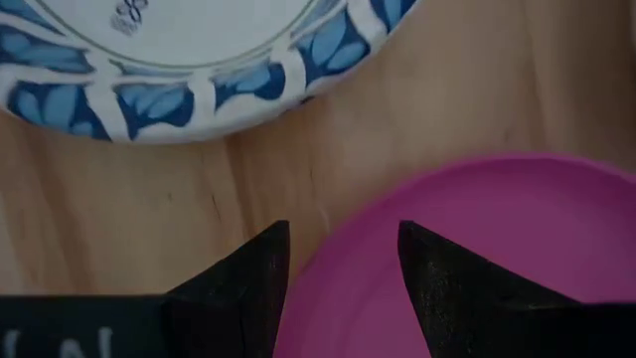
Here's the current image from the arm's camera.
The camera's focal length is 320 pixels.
How far does the TCP still need to travel forward to reach the level of the pink plate at pixel x=497, y=248? Roughly is fine.
3 cm.
Is the pink plate at pixel x=497, y=248 located at the right of the gripper, in this picture?
Yes.
wrist view, fingers at the pink plate at pixel x=497, y=248, up or down?
Down.
